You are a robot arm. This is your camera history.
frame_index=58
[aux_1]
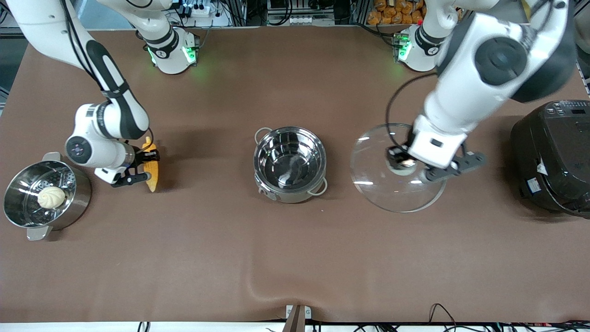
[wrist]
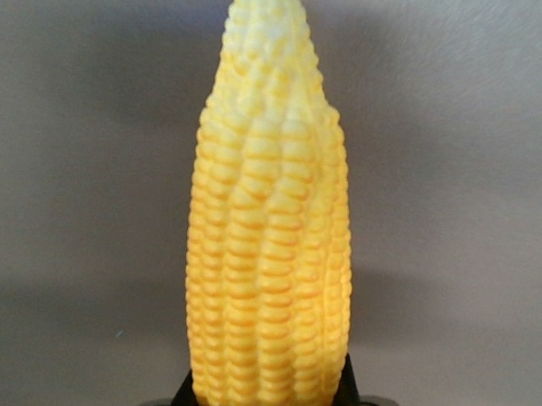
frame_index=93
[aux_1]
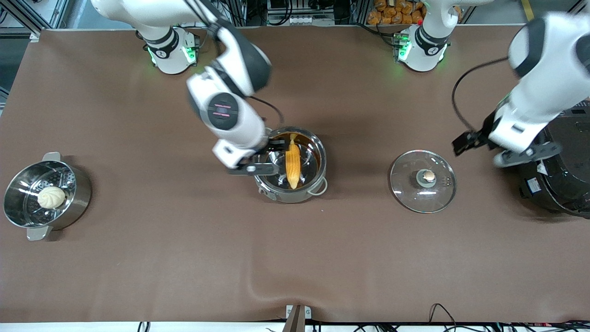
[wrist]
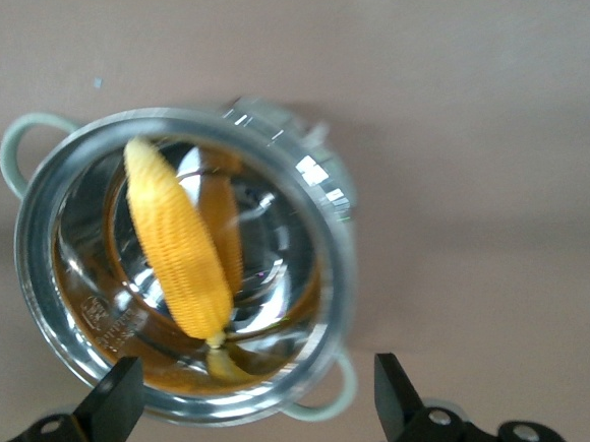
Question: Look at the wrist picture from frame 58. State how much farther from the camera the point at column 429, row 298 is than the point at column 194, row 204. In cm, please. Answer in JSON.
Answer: {"answer_cm": 4.8}

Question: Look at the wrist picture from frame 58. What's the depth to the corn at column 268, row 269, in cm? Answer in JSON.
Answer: {"answer_cm": 10.9}

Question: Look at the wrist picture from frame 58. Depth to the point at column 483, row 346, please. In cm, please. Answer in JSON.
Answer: {"answer_cm": 16.8}

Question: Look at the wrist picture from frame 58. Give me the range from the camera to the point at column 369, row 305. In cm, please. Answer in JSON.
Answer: {"answer_cm": 16.8}

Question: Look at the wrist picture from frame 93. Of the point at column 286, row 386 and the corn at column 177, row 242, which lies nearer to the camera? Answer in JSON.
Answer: {"answer": "corn at column 177, row 242"}

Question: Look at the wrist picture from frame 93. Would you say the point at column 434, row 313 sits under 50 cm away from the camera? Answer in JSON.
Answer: {"answer": true}

